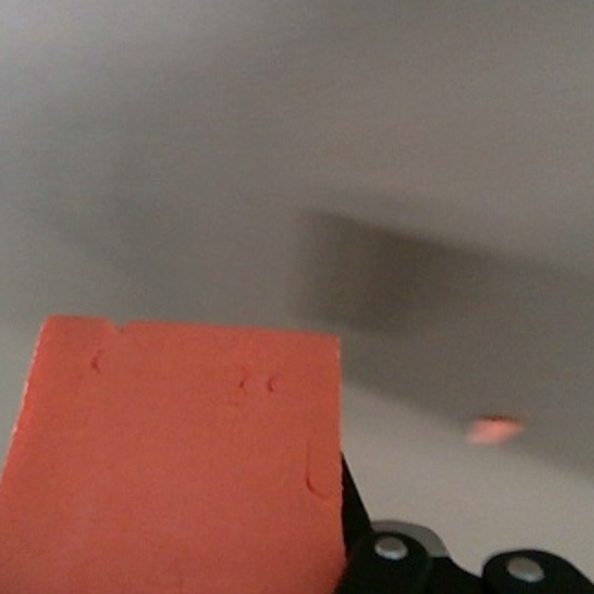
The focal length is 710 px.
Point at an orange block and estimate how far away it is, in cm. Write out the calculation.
Location: (170, 491)
Edge pixels: (6, 459), (341, 487)
Apparent span = √((341 - 6)² + (487 - 459)²) = 336 px
Real span ≈ 5.8 cm
Depth = focal length × real span / apparent span = 710 × 5.8 / 336 = 12.3 cm
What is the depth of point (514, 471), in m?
0.20
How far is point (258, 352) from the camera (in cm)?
13.9
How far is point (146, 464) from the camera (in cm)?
12.2
